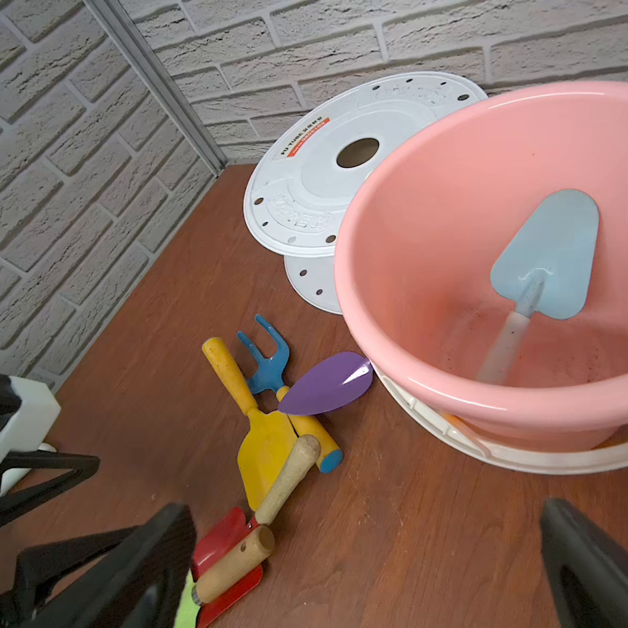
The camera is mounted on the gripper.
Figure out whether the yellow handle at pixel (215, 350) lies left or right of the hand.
left
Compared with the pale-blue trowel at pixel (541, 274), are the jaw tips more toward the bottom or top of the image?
bottom
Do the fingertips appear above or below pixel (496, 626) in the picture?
above
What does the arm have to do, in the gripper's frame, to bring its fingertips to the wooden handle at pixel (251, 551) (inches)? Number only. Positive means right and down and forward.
-3.8, 8.0, 4.7
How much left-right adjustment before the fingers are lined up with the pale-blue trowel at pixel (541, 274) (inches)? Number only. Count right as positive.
5.4
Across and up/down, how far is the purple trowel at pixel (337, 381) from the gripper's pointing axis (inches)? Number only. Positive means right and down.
-1.4, 5.6
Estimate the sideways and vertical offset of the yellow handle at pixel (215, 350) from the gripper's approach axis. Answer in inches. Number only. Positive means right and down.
-7.1, 5.3
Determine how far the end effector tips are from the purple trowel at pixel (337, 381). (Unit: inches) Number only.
11.5
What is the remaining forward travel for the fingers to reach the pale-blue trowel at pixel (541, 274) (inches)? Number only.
8.3
